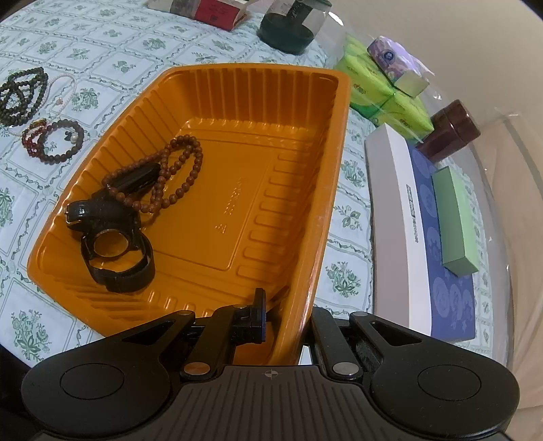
Operator: Which is more close to camera, the orange tray at (x=272, y=112) or the green carton at (x=455, y=221)?
Robot: orange tray
Operator: Please tell me the depth of the black watch at (x=112, y=237) as seen from the camera. (Unit: cm) Number only.
Robot: 18.3
Operator: Is the distance from the camera to the flat white-and-blue box at (x=400, y=217) greater than the distance to the brown jar at (x=451, y=129)?
Robot: no
Operator: Next: the spot at (x=335, y=260) or the spot at (x=261, y=47), which is closer to the camera?
Robot: spot at (x=335, y=260)
Operator: How far does the camera sit from the spot at (x=120, y=154)? (Unit: cm) Number only.
Robot: 19.7
Operator: From this vantage point, how far off is the spot at (x=273, y=216)? (Unit: cm) Number only.
Robot: 20.6
Operator: I want to know how far the spot at (x=120, y=87) is from the camera. (Unit: cm) Number only.
Robot: 25.0
Operator: Give the 3D distance separating the orange tray at (x=272, y=112) and the brown jar at (x=451, y=129). (Unit: cm) Number only.
Robot: 49.0
